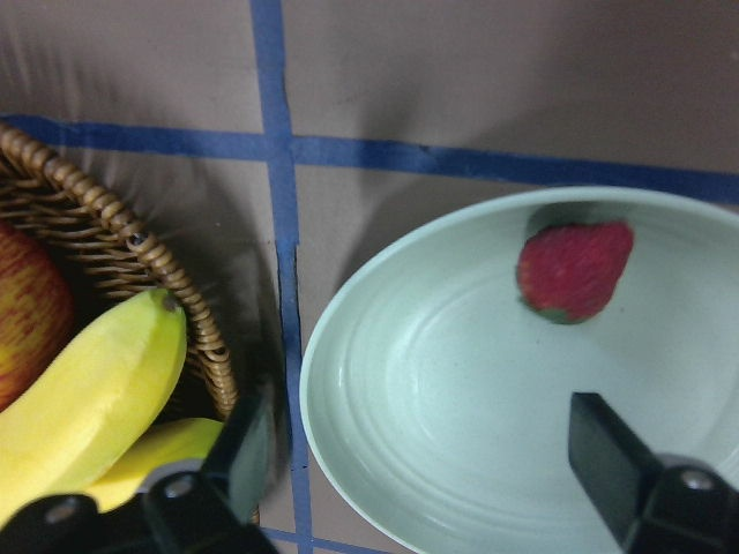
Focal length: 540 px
<question>If we only count the gripper's forward direction, how far is the pale mint plate at (437,386) from the fingertips? Answer in inches. A rough figure will do.</question>
<answer>Around 2 in forward.</answer>
<question>Tell me if the tool tip is pointed at the pale mint plate at (437,386) with no more than 2 in of miss. True or false?</question>
<answer>true</answer>
